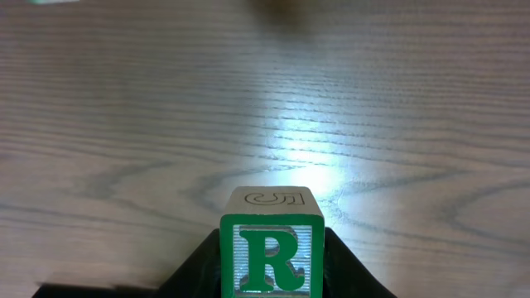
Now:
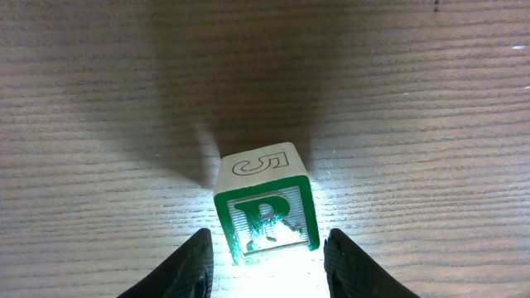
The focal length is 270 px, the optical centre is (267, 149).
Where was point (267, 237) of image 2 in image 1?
moved
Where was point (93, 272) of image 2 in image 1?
[217, 115]
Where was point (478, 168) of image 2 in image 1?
[515, 63]
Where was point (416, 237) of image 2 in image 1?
[451, 118]
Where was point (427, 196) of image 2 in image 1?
[467, 83]
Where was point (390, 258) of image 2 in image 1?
[426, 132]
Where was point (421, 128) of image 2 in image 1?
[474, 24]
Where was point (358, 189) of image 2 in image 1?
[413, 71]
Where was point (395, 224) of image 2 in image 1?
[436, 104]
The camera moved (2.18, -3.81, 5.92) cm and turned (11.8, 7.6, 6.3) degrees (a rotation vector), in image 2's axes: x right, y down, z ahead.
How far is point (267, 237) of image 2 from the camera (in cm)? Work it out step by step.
In image 1: it moved, so can't triangulate
Depth ≈ 8.6 cm
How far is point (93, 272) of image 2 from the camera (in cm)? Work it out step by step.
In image 1: (217, 115)
Lens distortion: small
Corrected for the turn = (217, 115) rotated by (-11.8, -7.6, -6.3) degrees = (178, 179)
Shift in y = 179 - 272 = -93 px
Pixels from centre = 179 - 149 = 30 px
Depth = (focal length · move down - pixels from centre · move ahead) / shift = (270 · (-3.81) - 30 · 5.92) / (-93) = (-1028.7 - 177.6) / (-93) = -1206.3 / (-93) = 13.0 cm
